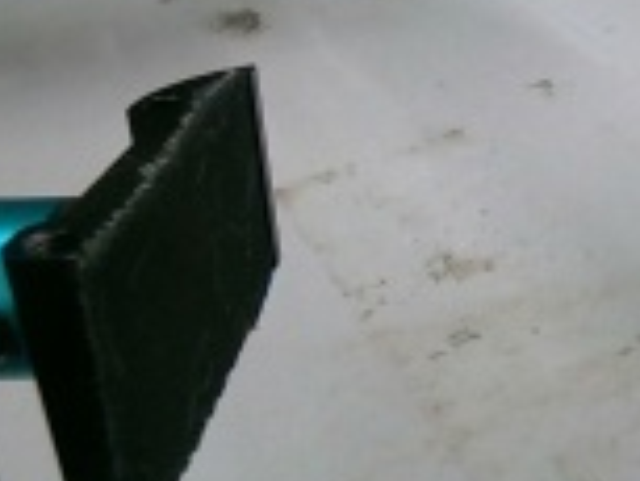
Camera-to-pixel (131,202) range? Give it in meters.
Somewhere near 0.081 m.
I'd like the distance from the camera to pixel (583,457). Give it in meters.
Close to 0.224 m.
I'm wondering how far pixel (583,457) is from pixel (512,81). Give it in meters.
About 0.191 m, straight-line.
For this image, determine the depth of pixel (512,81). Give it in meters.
The depth is 0.370 m.
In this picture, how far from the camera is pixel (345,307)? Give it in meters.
That's 0.281 m.
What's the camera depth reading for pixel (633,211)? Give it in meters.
I'd estimate 0.294 m.
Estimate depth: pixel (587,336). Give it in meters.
Estimated at 0.254 m.
